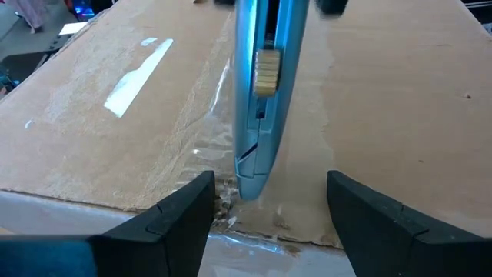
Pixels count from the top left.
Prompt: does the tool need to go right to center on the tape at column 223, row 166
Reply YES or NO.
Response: NO

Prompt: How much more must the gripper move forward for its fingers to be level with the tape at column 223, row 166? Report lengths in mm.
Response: about 16 mm

